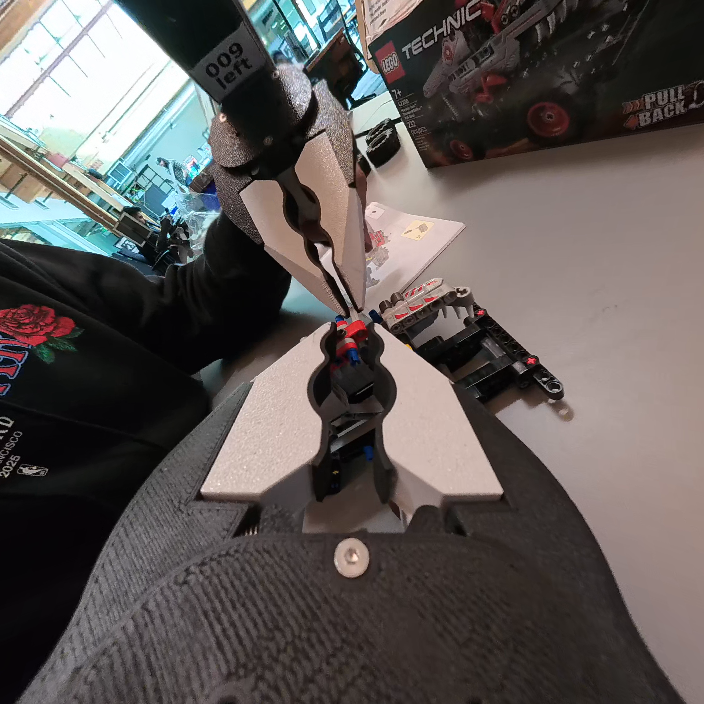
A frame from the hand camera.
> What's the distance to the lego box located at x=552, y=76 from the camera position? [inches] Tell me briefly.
That's 8.7 inches.
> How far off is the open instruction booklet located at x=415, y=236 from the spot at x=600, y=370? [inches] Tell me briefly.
Best guess: 8.9 inches.
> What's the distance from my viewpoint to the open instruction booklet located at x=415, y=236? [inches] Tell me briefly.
12.7 inches.
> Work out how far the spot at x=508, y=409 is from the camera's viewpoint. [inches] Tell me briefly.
Roughly 6.7 inches from the viewpoint.
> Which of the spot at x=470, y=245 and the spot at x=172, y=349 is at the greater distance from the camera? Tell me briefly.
The spot at x=172, y=349 sits farther back.
